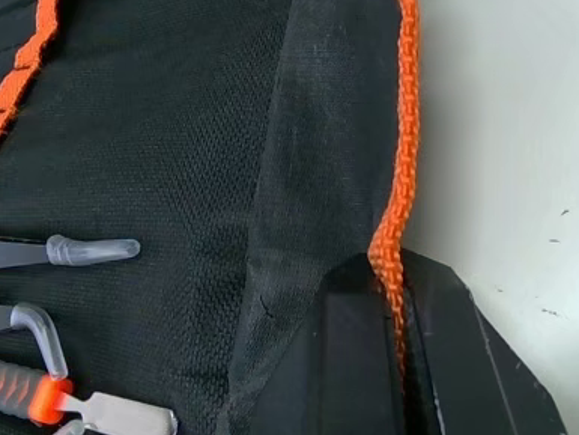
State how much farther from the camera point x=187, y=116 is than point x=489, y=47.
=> 0.027 m.
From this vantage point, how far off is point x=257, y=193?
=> 0.115 m.
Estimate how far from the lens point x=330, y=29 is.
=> 0.115 m.
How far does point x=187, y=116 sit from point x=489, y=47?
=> 0.067 m.
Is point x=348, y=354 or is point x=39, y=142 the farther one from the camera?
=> Point x=39, y=142.
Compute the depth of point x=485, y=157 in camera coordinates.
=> 0.102 m.
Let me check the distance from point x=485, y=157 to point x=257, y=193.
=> 0.043 m.
